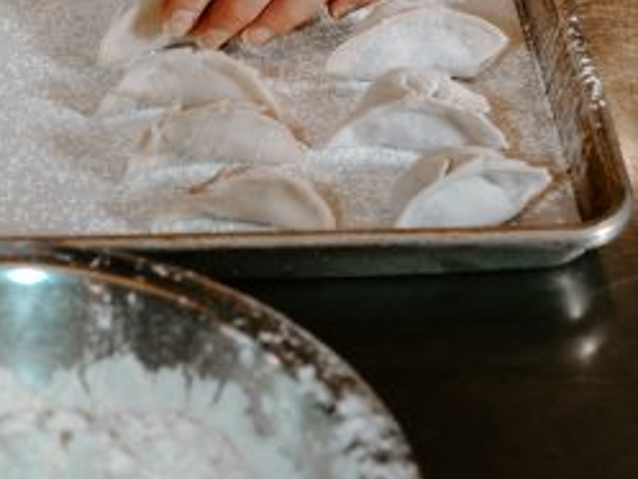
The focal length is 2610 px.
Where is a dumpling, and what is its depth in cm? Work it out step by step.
Pixel: (190, 83)
Opposite edges: (116, 83), (265, 83)
Size in the image = 265 - 116 = 149 px
Physical size ≈ 7.8 cm
Depth = focal length · physical size / size in the image = 2610 · 7.8 / 149 = 136.6 cm
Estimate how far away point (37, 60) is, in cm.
140.0
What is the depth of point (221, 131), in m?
1.328
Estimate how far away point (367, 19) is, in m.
1.412
